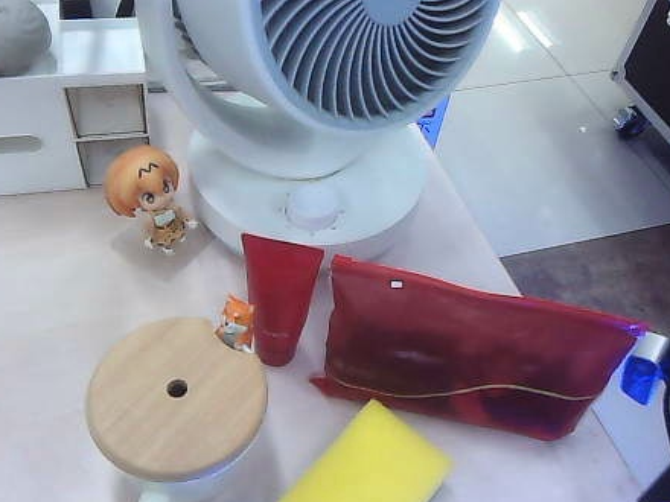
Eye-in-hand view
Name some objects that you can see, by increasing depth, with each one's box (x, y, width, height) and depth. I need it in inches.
1. red tube: [242, 234, 81, 133]; 17.7 in
2. red pencil case: [312, 256, 335, 184]; 18.4 in
3. orange-haired anime figurine: [104, 145, 94, 109]; 19.8 in

